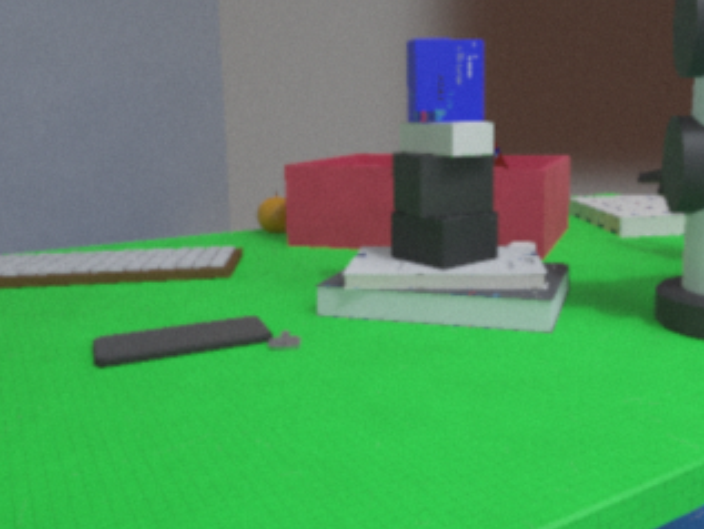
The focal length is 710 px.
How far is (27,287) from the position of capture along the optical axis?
878 mm

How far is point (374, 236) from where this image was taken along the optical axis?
101.4cm

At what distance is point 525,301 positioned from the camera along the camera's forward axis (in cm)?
62.9

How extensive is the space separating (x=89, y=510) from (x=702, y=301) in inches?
18.79

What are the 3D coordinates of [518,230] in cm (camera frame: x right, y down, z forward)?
(22.4, -4.6, 92.4)

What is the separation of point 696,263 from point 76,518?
1.654 ft

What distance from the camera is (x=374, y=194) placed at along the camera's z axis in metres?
1.000

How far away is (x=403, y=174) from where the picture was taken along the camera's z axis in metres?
0.707

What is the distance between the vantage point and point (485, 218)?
0.700 m

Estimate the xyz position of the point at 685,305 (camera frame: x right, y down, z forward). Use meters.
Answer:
(0.290, 0.036, 0.587)

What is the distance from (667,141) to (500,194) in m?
0.318

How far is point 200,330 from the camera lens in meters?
0.659

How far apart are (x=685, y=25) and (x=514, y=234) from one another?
1.360ft

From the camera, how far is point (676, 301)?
0.595 m

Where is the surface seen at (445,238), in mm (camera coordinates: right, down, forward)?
(91, -25, 672)

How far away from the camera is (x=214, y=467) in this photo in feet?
1.403
